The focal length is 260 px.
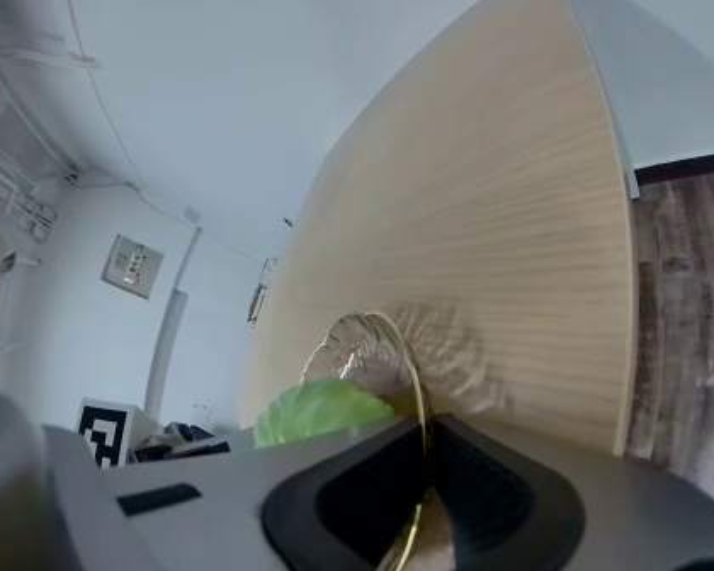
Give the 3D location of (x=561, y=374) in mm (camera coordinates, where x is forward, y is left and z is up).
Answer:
(63, -65, -30)

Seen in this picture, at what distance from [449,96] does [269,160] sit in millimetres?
1190

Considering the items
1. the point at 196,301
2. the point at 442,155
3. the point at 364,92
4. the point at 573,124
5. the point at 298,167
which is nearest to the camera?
the point at 573,124

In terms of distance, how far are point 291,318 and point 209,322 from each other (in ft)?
8.522

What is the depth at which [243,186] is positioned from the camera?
1546 millimetres

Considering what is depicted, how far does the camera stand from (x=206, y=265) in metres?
2.586

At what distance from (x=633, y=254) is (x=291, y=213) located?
180.2 centimetres

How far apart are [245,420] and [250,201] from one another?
60.29 inches

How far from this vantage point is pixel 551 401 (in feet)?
0.207

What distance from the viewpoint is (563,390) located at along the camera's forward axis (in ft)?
0.200

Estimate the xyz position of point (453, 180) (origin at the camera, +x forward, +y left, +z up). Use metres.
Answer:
(0.167, -0.065, 0.076)

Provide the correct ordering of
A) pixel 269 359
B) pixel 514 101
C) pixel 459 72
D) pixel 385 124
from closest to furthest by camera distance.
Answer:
pixel 514 101 < pixel 459 72 < pixel 385 124 < pixel 269 359

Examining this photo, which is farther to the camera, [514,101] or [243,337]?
[243,337]

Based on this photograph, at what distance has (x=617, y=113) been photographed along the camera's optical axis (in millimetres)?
361

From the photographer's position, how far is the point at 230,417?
2600mm

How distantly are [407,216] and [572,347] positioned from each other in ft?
0.547

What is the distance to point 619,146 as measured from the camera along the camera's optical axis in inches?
2.64

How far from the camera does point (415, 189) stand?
21.4cm

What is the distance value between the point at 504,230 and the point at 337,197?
1.351 feet

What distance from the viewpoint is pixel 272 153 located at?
1.165 m

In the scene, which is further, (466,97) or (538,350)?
(466,97)

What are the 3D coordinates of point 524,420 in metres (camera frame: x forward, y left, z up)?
(0.073, -0.058, -0.050)

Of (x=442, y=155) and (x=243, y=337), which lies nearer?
(x=442, y=155)
